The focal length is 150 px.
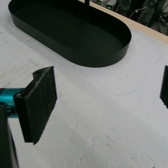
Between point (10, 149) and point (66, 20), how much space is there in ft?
1.207

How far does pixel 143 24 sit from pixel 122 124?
164.6 cm

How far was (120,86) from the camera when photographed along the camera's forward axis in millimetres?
251

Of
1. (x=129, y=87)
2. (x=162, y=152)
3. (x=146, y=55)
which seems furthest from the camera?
(x=146, y=55)

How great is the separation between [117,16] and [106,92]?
29.9 cm

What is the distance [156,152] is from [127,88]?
4.11 inches

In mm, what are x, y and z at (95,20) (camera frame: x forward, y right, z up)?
(372, 29, 156)

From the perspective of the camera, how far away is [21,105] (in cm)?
7.3

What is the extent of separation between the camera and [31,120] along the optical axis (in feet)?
0.252

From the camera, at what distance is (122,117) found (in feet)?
0.707

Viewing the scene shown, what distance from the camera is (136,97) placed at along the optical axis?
23.8 centimetres

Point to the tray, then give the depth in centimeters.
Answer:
(88, 55), 25.8 centimeters

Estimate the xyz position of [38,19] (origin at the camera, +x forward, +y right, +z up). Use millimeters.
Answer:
(370, -106, 154)

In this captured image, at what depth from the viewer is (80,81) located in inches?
10.04

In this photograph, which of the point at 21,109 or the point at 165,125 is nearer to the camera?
the point at 21,109

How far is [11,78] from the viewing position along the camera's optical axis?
0.253m

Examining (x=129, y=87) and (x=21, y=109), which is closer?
(x=21, y=109)

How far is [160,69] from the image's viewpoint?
0.281m
